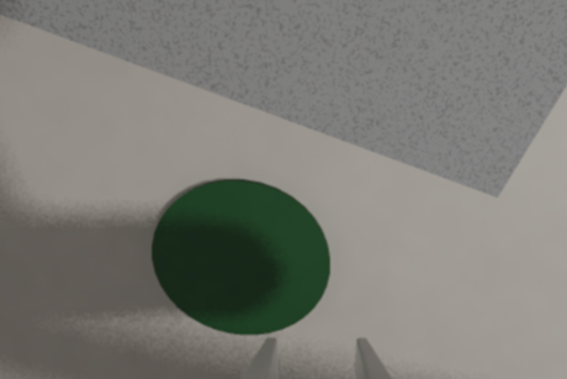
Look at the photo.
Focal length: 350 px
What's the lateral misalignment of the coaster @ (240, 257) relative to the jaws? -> 43 millimeters left.
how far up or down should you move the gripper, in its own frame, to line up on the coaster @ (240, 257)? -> 14 millimeters up.
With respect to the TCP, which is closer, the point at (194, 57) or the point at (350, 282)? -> The point at (350, 282).
